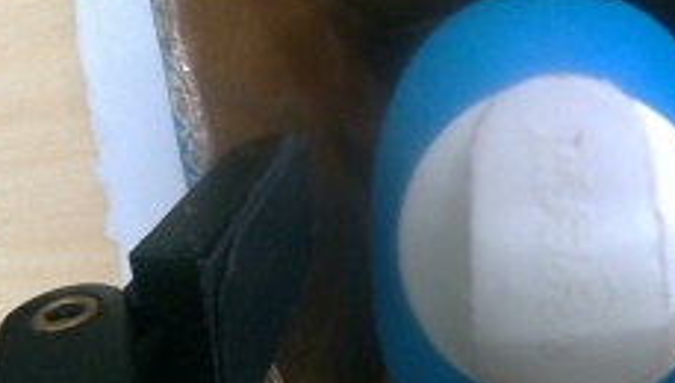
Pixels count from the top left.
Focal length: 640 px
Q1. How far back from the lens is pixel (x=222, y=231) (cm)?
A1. About 7.2 centimeters.

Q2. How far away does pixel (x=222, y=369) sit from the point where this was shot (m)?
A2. The depth is 0.071 meters.

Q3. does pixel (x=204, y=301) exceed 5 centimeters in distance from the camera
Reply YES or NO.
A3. YES

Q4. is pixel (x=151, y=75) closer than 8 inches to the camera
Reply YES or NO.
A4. NO

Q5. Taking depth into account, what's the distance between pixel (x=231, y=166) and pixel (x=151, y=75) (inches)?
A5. Estimated: 8.4 inches.

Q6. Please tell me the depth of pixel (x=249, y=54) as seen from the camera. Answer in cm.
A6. 11.7 centimeters from the camera.

